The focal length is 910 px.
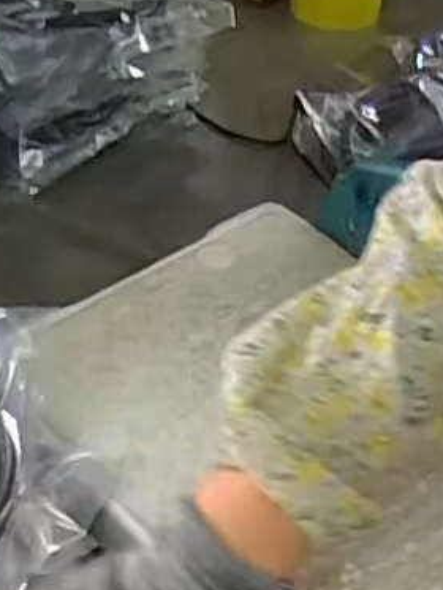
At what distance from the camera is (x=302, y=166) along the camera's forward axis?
0.905 meters

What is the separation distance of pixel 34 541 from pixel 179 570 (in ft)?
0.557

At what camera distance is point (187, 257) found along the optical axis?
28.16 inches

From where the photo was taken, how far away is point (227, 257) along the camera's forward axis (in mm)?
717

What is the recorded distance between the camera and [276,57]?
1.065 m

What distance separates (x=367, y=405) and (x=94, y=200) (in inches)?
20.86

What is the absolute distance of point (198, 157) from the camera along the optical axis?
35.95 inches

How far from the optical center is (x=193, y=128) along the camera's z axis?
948mm

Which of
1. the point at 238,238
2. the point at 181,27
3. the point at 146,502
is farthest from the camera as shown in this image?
the point at 181,27

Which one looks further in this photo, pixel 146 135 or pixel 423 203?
pixel 146 135

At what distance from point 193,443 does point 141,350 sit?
0.302ft

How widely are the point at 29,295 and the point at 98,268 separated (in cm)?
6.3

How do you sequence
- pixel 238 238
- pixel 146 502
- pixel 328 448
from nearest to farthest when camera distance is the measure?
pixel 328 448
pixel 146 502
pixel 238 238

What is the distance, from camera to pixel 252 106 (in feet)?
3.421

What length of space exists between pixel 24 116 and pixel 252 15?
372 millimetres

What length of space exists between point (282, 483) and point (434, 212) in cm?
12.7

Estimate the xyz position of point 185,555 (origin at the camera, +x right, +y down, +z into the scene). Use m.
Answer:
(-0.013, 0.099, 0.351)

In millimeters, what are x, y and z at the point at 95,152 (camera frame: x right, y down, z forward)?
(-119, -136, 875)

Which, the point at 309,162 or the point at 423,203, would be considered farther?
the point at 309,162

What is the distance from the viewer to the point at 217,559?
1.152 feet

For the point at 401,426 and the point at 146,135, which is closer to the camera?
the point at 401,426

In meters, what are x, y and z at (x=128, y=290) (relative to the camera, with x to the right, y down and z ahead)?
(-0.069, -0.004, 0.691)

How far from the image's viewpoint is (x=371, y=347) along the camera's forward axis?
1.193 ft
